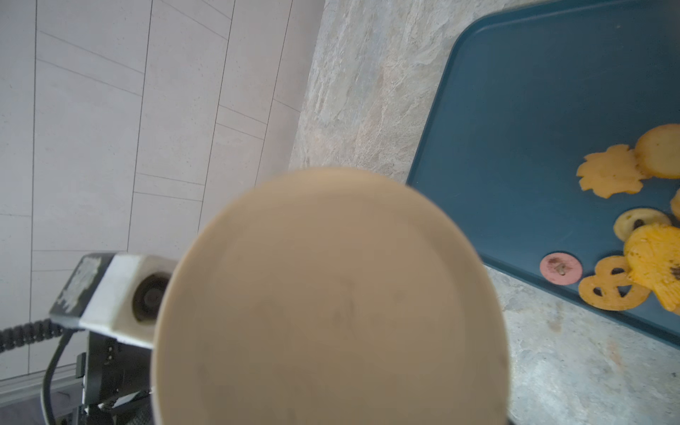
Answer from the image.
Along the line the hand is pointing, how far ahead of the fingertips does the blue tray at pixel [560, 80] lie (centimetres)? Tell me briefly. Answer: Estimated 22.9 cm.
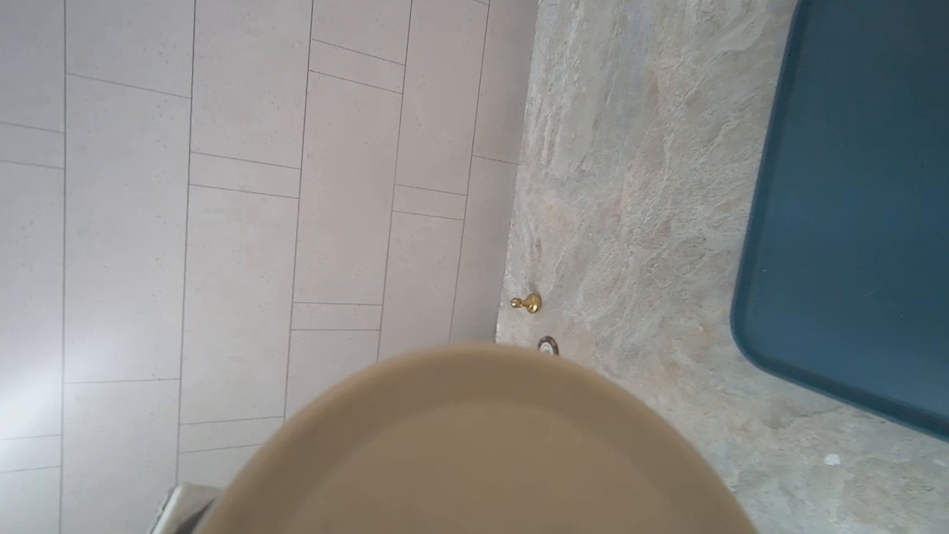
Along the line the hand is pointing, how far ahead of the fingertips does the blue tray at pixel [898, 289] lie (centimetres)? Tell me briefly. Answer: Estimated 15.1 cm.
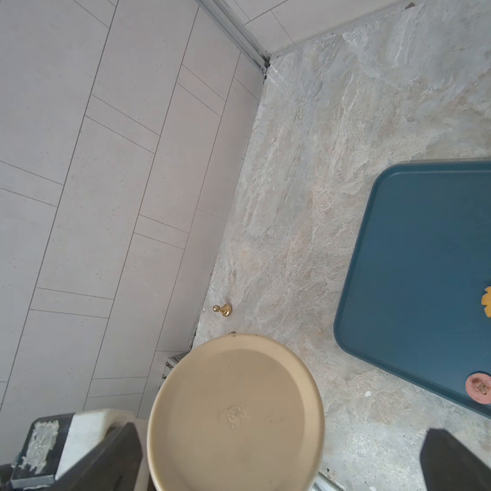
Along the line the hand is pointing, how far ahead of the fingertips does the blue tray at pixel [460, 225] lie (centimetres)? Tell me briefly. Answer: Estimated 30.3 cm.
